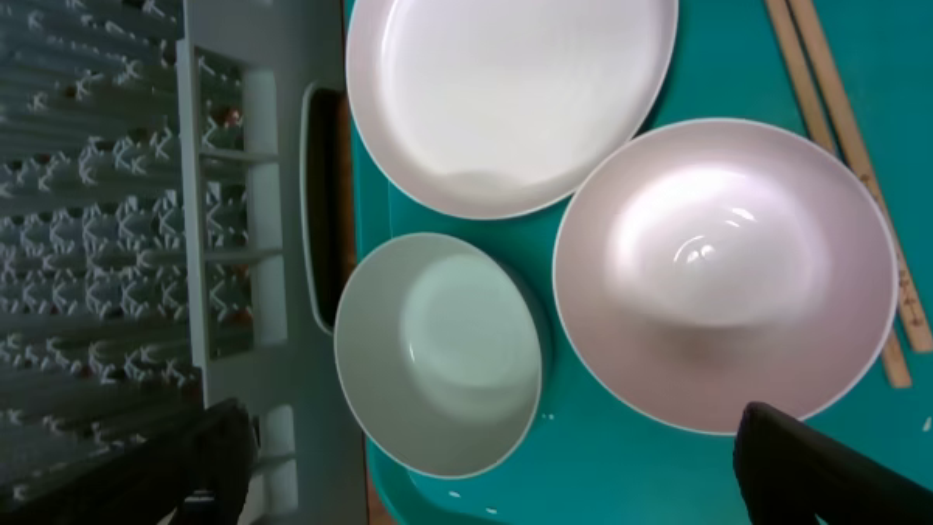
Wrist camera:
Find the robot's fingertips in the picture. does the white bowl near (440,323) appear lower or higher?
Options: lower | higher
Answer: higher
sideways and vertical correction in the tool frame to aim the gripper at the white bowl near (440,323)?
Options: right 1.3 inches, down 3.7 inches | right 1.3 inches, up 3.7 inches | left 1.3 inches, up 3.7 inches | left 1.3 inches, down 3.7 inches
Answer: left 1.3 inches, down 3.7 inches
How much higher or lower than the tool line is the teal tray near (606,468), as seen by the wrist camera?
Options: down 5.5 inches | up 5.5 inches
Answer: down 5.5 inches
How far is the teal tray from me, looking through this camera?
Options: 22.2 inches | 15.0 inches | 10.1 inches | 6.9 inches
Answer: 10.1 inches
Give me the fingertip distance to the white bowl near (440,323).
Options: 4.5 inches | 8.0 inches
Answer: 8.0 inches
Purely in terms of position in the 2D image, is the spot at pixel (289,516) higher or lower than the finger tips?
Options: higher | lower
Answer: lower
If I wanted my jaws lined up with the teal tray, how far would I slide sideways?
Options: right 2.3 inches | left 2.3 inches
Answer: right 2.3 inches
